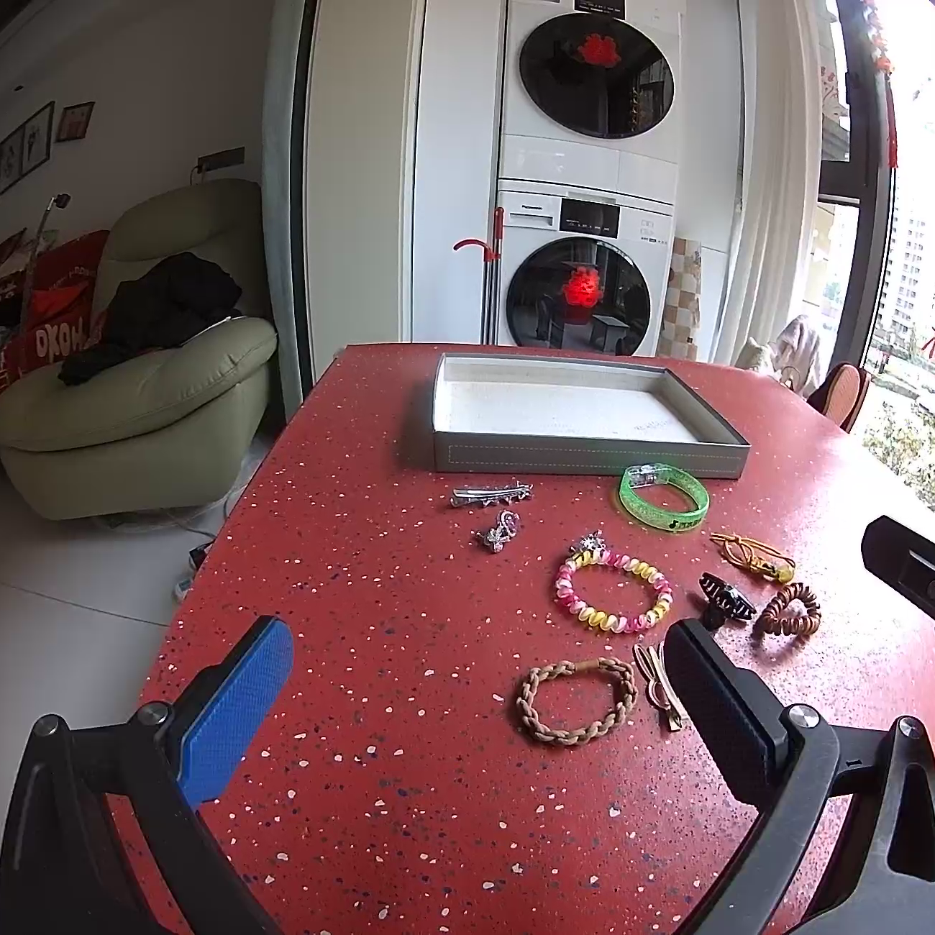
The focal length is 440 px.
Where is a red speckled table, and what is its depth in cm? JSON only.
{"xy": [364, 648], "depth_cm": 21.8}
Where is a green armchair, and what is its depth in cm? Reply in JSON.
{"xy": [134, 403], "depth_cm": 80.0}
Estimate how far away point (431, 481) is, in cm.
34.8
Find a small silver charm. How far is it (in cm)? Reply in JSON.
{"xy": [497, 533], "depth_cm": 28.2}
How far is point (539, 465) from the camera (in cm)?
35.6
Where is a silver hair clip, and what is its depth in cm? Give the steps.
Location: (491, 493)
Opposite edges: (450, 499), (531, 492)
Span in the image = √((531 - 450)² + (499 - 492)²) = 81 px
Actual span ≈ 6.1 cm
Depth = focal length × actual span / span in the image = 440 × 6.1 / 81 = 33.1 cm
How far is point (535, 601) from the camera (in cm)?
24.9
